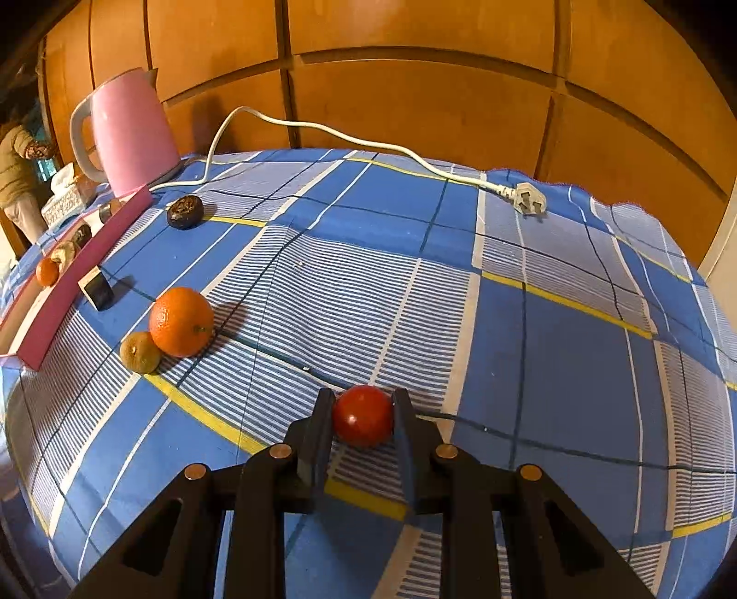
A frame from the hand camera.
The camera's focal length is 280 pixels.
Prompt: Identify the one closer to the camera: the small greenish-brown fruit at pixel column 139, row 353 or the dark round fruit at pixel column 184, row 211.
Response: the small greenish-brown fruit

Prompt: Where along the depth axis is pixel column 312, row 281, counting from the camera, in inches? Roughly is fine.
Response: about 7 in

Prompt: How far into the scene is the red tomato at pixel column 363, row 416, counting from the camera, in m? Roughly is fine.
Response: about 0.11 m

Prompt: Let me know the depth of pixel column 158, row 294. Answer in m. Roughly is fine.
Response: about 0.18 m

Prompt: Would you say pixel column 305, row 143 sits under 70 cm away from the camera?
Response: yes

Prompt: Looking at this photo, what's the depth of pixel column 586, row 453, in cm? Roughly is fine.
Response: about 10 cm

